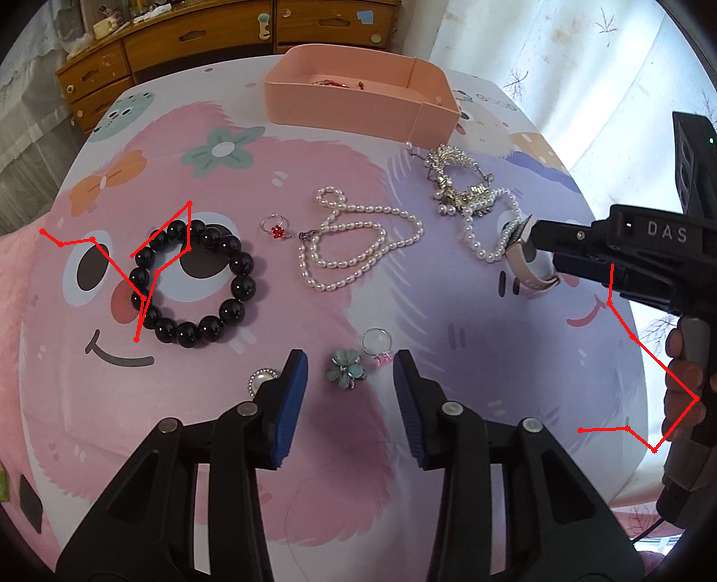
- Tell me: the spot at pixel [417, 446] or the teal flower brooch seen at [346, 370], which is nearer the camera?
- the spot at pixel [417, 446]
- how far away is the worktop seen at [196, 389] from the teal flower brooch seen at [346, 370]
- roughly 91 mm
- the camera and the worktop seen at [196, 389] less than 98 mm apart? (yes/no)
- no
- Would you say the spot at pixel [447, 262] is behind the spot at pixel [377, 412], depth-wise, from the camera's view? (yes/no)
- yes
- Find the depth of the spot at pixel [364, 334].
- roughly 161 mm
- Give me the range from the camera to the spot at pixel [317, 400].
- roughly 142 mm
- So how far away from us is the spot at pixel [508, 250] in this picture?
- roughly 192 mm
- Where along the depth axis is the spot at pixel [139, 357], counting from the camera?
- roughly 134 mm
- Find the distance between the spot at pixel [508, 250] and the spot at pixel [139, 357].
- roughly 278 mm
